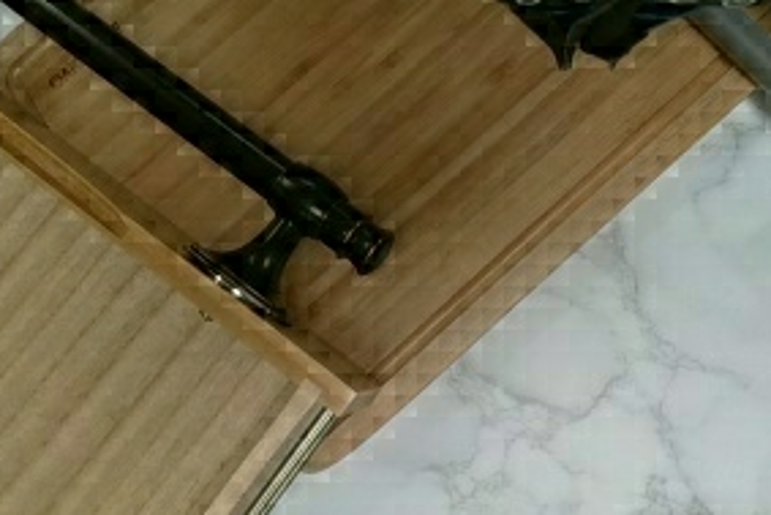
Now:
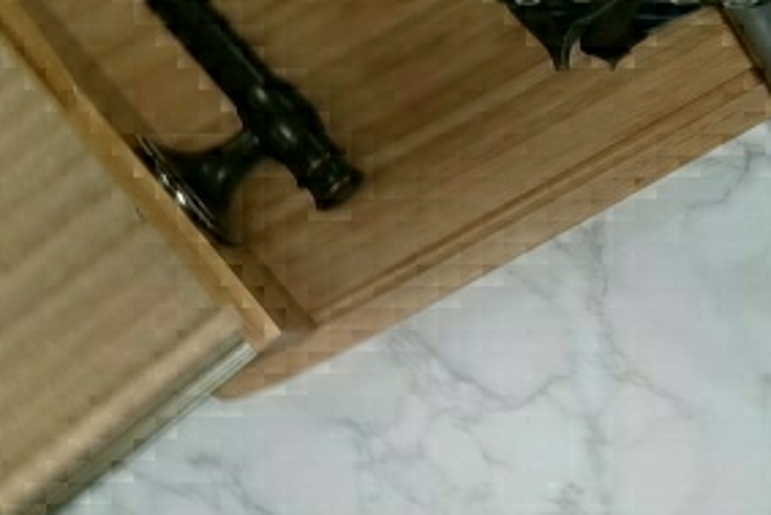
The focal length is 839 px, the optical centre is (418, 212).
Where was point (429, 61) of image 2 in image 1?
[426, 116]
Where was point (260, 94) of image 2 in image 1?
[285, 182]
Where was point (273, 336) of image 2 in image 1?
[349, 398]
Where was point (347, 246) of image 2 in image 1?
[391, 302]
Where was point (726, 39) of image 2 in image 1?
[686, 38]
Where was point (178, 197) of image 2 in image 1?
[234, 292]
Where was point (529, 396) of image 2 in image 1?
[592, 402]
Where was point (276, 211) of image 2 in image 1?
[320, 284]
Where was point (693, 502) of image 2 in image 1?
[769, 465]
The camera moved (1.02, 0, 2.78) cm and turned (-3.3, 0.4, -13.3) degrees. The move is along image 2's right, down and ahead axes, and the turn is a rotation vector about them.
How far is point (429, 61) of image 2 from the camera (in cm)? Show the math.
Same point in image 1: (426, 116)
Lens distortion: small
Without the rotation = (426, 116) rotated by (3.3, -0.4, 13.3) degrees = (448, 71)
Disparity in x = 448 - 429 = 19 px
Pixels from centre = 448 - 418 = 30 px
Depth = (focal length × move right - pixels from centre × move ahead) / disparity = (839 × 1.02 - 30 × 2.78) / 19 = (855.78 - 83.4) / 19 = 772.38 / 19 = 40.7 cm
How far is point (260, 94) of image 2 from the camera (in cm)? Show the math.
Same point in image 1: (285, 182)
Lens distortion: small
Without the rotation = (285, 182) rotated by (3.3, -0.4, 13.3) degrees = (295, 103)
Disparity in x = 295 - 260 = 35 px
Pixels from centre = 295 - 418 = -123 px
Depth = (focal length × move right - pixels from centre × move ahead) / disparity = (839 × 1.02 - (-123) × 2.78) / 35 = (855.78 - (-341.94)) / 35 = 1197.72 / 35 = 34.2 cm
